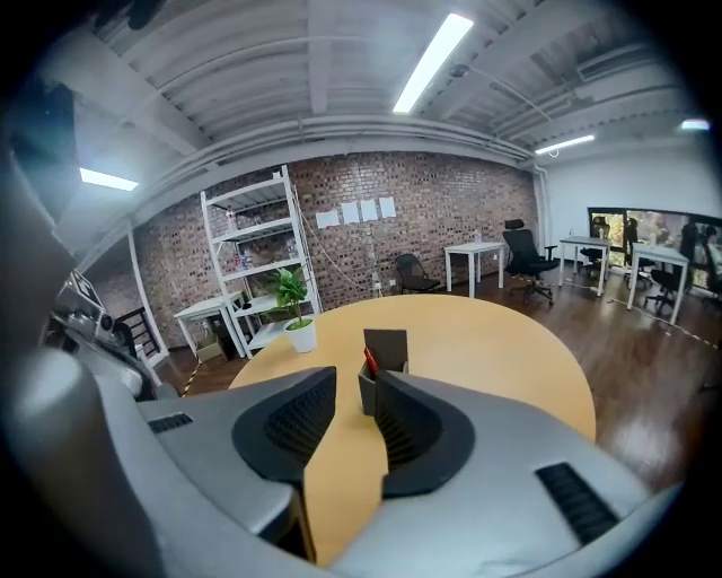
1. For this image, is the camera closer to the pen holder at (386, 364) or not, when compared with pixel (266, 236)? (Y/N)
Y
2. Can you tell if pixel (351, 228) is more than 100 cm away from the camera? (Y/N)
Y
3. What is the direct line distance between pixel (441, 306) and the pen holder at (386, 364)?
48 cm
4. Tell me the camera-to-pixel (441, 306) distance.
67 cm
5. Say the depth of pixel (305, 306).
225 cm
